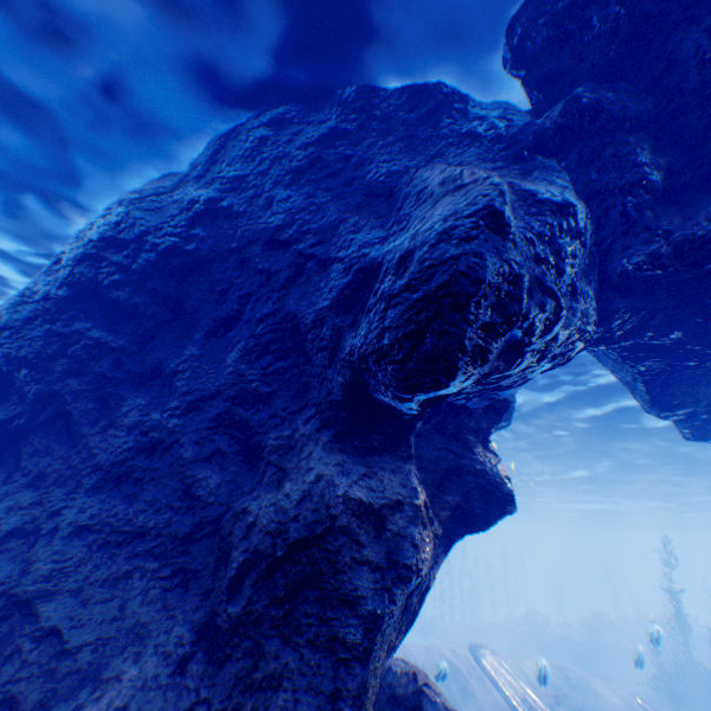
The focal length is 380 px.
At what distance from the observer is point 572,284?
14.2ft

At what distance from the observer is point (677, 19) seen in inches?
155

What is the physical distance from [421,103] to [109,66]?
15.0 ft

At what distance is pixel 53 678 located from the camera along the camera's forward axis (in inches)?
143

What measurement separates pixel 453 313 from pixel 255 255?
3.29 metres

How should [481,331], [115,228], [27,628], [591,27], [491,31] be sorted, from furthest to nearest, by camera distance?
1. [115,228]
2. [491,31]
3. [591,27]
4. [27,628]
5. [481,331]

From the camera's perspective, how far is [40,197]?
807cm

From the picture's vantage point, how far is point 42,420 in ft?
17.0

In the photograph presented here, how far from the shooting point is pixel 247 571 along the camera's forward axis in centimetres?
353

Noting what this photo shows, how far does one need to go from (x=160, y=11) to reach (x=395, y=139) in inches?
134

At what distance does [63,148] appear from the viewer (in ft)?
22.9

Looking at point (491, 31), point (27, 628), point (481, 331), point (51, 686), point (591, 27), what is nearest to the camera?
point (481, 331)

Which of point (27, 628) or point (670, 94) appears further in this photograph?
point (670, 94)

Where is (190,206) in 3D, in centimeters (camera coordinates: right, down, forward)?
(-240, -216, 559)

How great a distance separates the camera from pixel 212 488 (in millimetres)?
4414

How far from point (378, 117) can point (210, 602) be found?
641cm

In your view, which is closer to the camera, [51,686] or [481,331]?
[481,331]

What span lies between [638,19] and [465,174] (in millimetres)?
2448

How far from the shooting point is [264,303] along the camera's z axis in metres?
5.25

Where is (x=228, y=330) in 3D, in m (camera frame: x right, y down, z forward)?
(-1.78, -0.35, 5.34)

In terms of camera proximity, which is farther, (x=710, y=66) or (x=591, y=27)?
(x=591, y=27)

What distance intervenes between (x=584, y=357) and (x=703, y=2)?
370 inches

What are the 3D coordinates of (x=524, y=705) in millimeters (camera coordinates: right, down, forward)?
(5758, 11936, 12567)
